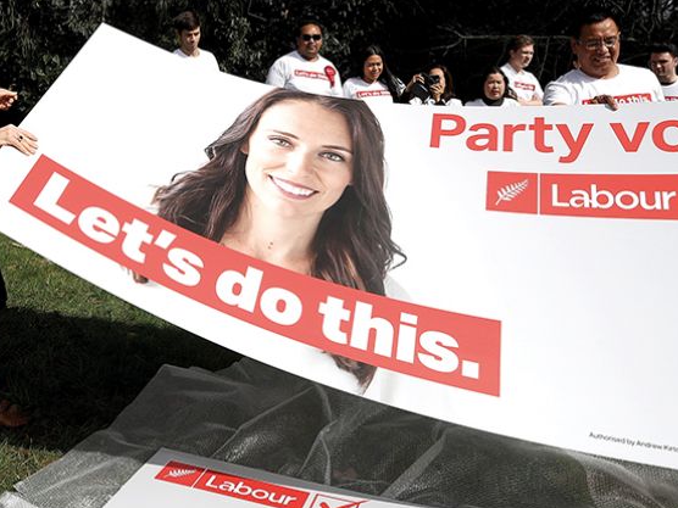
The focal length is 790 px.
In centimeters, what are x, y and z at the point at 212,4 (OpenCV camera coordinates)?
(-180, -356, 1112)

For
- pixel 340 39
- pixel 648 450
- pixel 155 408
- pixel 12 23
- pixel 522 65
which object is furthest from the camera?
pixel 340 39

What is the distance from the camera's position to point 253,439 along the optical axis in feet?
9.56

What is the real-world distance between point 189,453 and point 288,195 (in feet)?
3.30

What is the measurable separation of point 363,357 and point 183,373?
138 centimetres

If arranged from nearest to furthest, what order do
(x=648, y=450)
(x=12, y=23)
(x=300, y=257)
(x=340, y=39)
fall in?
1. (x=648, y=450)
2. (x=300, y=257)
3. (x=12, y=23)
4. (x=340, y=39)

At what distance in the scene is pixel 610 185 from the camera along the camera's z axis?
2.73 m

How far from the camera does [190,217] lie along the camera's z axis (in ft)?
8.79

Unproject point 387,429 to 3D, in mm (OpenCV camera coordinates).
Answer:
(186, 682, 3092)

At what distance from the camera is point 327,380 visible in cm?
232

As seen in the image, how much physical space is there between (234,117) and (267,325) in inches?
39.3

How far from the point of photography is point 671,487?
9.01 feet

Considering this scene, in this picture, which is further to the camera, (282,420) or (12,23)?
(12,23)

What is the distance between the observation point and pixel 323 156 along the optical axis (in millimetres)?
3008

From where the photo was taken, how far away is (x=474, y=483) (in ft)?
8.98

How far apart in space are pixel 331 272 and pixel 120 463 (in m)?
1.02

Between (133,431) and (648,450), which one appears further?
(133,431)

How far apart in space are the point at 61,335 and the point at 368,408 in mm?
1918

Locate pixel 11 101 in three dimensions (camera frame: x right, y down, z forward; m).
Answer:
(-1.27, -0.59, 3.02)

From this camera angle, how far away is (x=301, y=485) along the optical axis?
264cm

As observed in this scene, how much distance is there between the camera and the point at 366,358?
2.37 metres

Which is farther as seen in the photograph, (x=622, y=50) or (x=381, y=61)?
(x=622, y=50)

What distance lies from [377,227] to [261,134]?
1.99 ft
